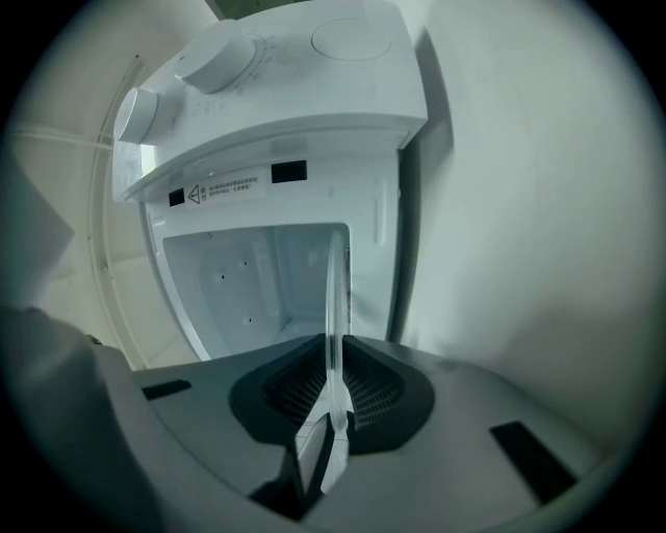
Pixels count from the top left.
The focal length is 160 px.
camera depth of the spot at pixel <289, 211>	92 mm
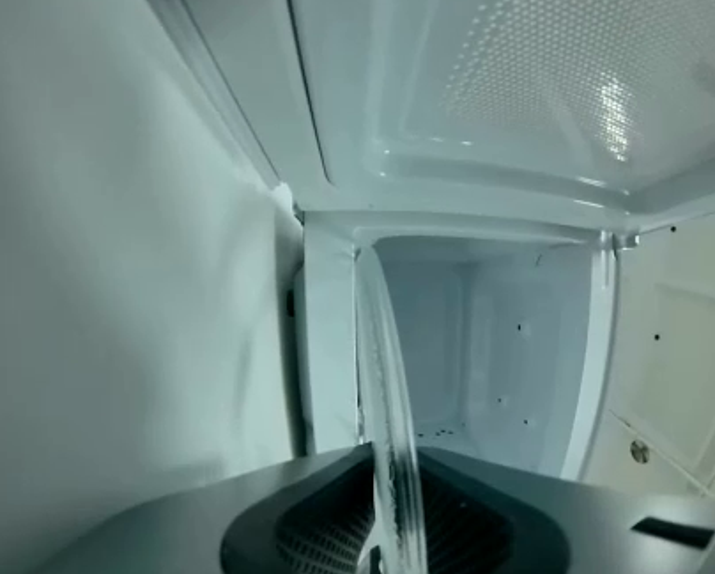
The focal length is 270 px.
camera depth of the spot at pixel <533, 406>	229 mm
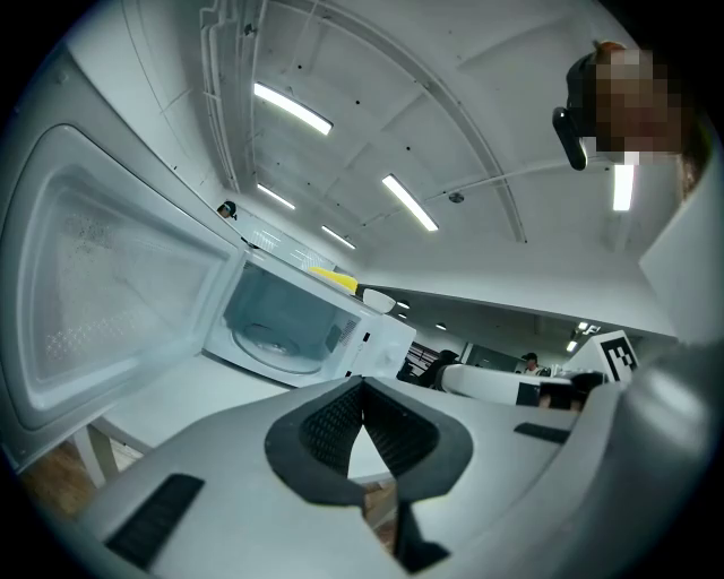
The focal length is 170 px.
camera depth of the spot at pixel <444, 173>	2346 mm
